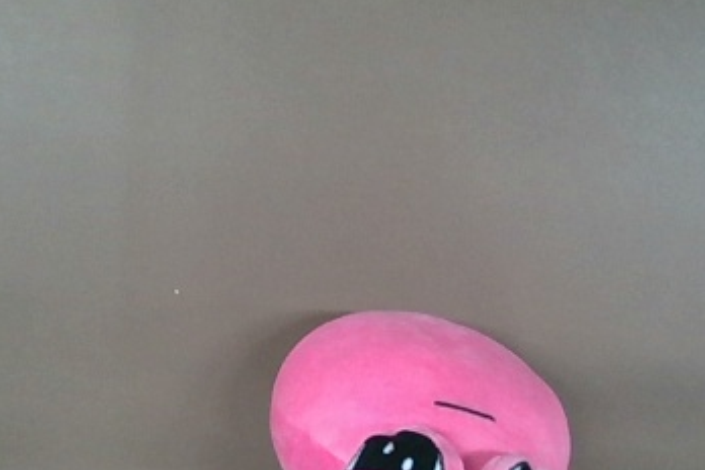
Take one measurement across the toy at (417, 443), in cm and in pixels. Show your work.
True span ≈ 17.5 cm
Edge pixels: (275, 447), (568, 440)
Span in pixels = √((568 − 275)² + (447 − 440)²) = 293 px
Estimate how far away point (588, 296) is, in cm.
54.2
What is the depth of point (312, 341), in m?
0.481
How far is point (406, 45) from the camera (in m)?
0.507
